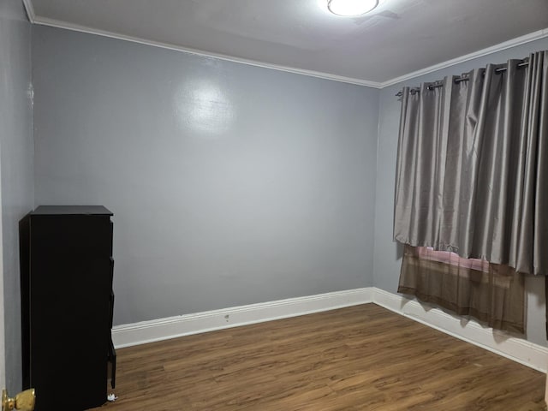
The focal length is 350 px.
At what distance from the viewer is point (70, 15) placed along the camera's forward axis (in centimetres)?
242

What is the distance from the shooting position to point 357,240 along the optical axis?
3996mm

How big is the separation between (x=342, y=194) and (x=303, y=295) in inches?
46.6

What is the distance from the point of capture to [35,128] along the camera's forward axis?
250cm

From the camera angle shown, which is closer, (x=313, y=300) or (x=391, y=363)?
(x=391, y=363)

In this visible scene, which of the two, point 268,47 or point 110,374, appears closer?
point 110,374

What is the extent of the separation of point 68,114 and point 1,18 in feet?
3.77

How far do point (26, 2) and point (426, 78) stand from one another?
3319 millimetres

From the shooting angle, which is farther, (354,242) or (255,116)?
(354,242)

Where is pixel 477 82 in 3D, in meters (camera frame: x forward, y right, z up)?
(2.80, 1.65, 0.99)

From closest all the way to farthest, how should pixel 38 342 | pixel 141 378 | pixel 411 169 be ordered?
pixel 38 342 → pixel 141 378 → pixel 411 169

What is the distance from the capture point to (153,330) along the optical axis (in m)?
2.96

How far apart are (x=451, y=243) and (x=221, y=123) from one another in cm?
231

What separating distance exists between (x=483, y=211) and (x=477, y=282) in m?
0.61

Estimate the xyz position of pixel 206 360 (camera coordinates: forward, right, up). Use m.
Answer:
(2.66, -0.52, -1.19)

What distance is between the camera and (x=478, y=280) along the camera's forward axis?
9.61 feet

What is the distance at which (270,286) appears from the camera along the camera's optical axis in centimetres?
349

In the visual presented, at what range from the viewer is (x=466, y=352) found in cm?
285

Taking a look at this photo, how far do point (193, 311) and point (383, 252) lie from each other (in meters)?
2.20

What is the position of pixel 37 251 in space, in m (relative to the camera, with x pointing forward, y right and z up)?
(1.93, -1.32, -0.26)

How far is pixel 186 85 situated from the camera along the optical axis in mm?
2988

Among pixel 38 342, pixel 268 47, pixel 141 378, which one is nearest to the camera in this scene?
pixel 38 342

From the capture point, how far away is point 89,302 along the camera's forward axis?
2.07 meters
